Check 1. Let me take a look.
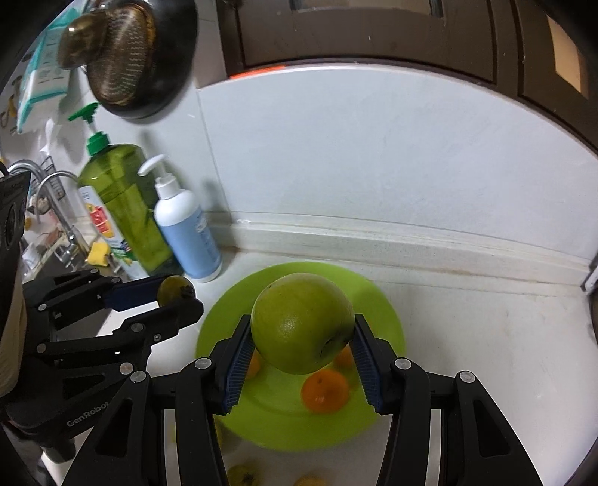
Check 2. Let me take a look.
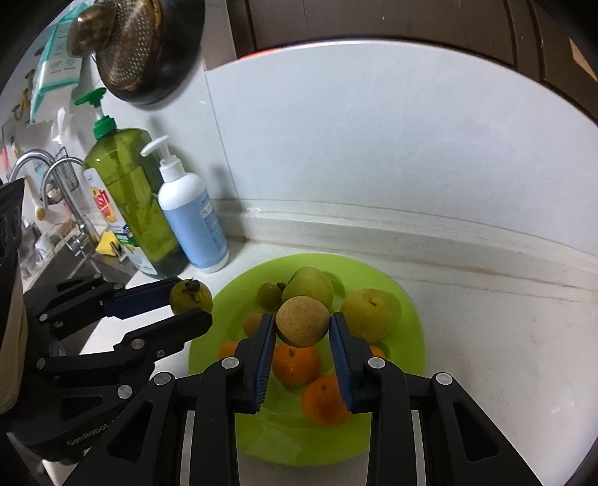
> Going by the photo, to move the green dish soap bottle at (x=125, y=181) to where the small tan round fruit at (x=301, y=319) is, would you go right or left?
Right
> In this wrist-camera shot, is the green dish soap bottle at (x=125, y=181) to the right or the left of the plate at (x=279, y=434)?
Left
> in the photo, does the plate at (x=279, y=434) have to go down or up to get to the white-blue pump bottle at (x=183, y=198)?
Up
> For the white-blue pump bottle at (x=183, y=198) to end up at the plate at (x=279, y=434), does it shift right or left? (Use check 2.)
Right
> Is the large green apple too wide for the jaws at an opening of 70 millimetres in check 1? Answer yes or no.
No
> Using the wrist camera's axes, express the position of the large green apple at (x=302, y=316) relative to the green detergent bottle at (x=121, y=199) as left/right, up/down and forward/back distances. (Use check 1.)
217 millimetres to the right / 92 millimetres down / 121 millimetres back
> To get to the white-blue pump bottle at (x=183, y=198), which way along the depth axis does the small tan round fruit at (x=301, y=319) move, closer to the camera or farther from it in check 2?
Farther
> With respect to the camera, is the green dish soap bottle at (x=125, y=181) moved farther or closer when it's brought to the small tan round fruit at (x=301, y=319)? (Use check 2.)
Closer
